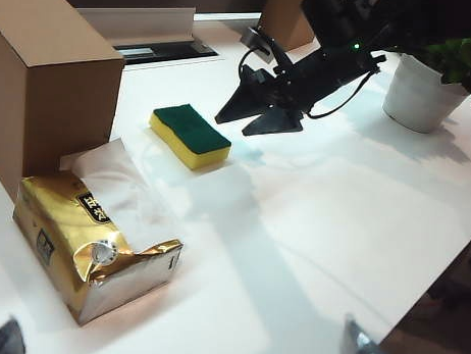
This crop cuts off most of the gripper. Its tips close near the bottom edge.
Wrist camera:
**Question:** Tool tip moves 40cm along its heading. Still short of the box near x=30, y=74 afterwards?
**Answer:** no

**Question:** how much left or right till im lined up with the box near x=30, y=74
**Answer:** left 15.3cm

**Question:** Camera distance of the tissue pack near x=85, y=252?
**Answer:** 39.0cm

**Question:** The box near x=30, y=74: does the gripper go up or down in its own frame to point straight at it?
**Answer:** down

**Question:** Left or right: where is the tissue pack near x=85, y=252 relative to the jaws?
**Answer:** left

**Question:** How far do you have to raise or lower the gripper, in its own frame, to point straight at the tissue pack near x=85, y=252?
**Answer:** down 18.3cm

